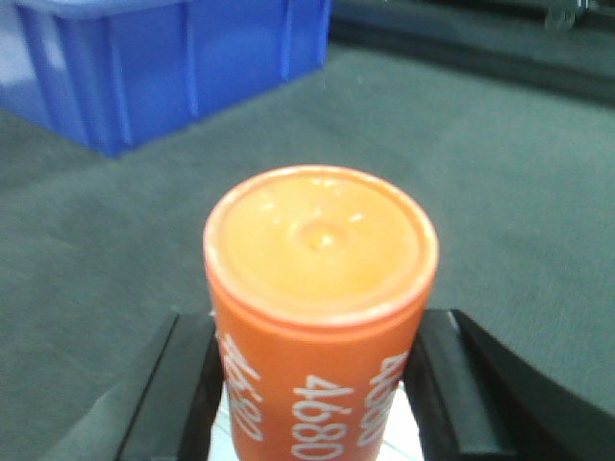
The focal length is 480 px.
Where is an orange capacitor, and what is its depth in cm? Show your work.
Position in the image: (322, 259)
Edges: (213, 313), (423, 313)
Apparent size = 423 - 213 = 210 px
Real size: about 3.7 cm
Depth = focal length * real size / apparent size = 480 * 3.7 / 210 = 8.5 cm
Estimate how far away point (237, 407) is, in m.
0.098
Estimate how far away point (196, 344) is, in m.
0.094
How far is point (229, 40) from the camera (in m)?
0.598
